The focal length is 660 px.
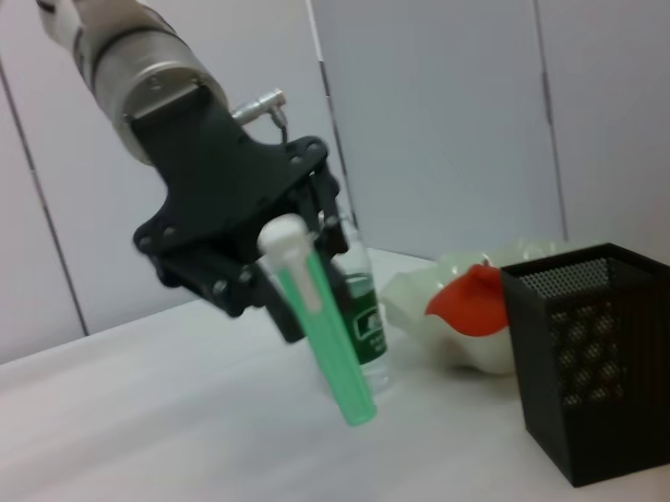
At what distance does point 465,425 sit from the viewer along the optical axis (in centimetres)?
45.1

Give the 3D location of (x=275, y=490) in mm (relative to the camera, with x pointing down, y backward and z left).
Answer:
(151, -421, 37)

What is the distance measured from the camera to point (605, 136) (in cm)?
57.1

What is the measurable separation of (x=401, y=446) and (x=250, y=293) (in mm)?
196

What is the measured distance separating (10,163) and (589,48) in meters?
0.655

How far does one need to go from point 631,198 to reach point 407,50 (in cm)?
32.4

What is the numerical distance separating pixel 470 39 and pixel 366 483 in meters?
0.465

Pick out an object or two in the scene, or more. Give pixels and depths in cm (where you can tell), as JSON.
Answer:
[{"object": "pale fruit plate", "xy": [423, 300]}, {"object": "orange", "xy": [470, 299], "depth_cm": 51.1}]

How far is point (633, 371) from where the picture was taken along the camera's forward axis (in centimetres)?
35.1

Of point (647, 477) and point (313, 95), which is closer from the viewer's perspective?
point (647, 477)

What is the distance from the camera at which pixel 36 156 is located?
2.674ft

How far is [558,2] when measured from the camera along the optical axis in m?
0.572

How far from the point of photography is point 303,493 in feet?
1.351

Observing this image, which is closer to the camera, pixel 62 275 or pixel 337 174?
pixel 62 275

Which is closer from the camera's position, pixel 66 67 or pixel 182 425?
pixel 182 425

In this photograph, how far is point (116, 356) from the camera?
73.7 cm

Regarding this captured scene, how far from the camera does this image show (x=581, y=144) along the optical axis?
1.957 feet

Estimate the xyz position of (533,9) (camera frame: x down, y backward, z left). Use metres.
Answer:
(-0.218, -0.599, -0.179)
